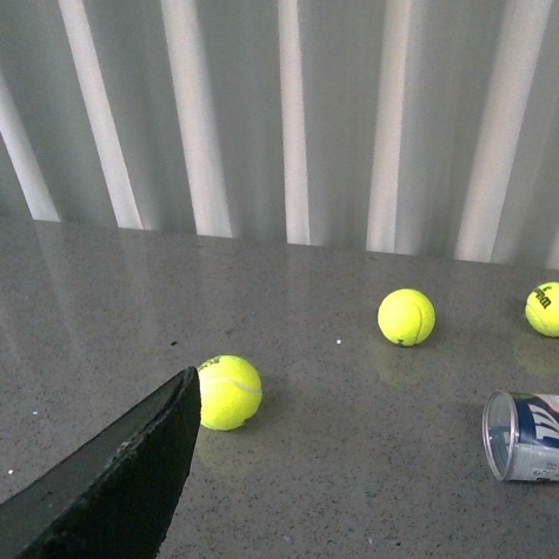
Question: Looking at the image, is the can situated on the gripper's left or right?
Answer: Right.

Question: Along the approach direction, how far must the gripper still advance to reach the can? No need to be exact.
Answer: 182 mm.

